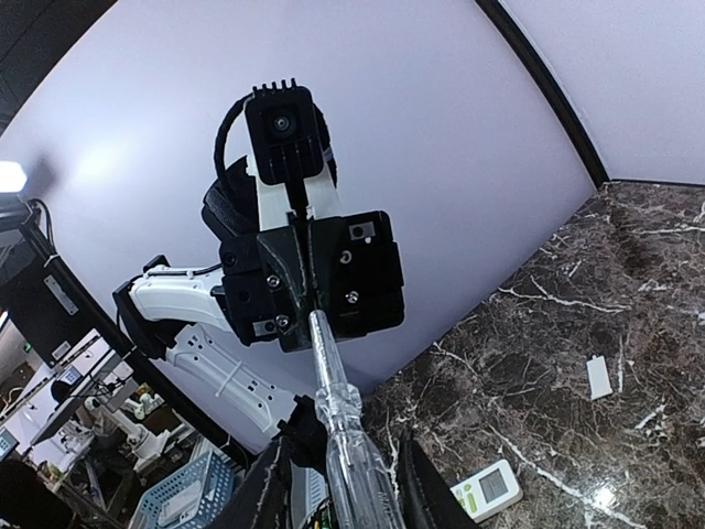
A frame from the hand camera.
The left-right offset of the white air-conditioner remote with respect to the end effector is 0.158m to the right.
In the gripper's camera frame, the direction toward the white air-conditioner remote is down.
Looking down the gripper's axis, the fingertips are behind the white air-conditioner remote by 0.138m.
